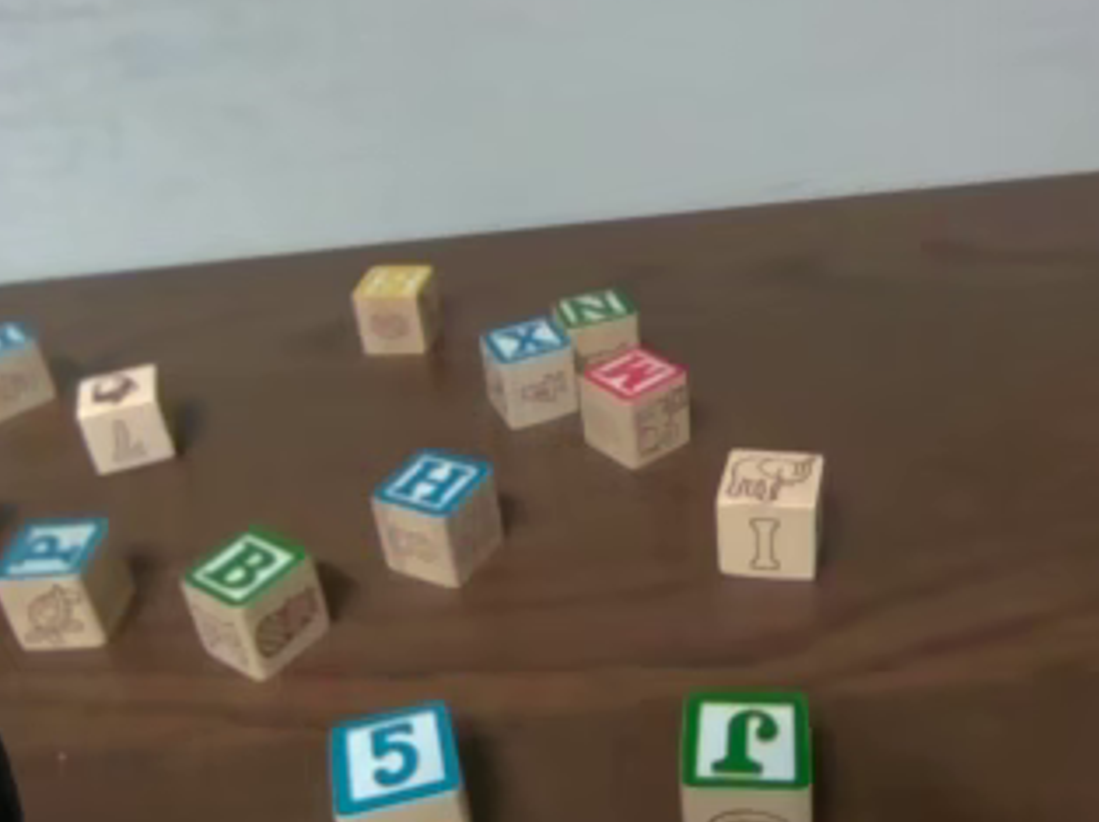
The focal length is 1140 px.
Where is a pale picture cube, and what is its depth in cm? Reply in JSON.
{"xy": [253, 596], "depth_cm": 33.3}
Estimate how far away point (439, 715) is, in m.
0.286
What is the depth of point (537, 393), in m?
0.447
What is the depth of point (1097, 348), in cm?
46.2
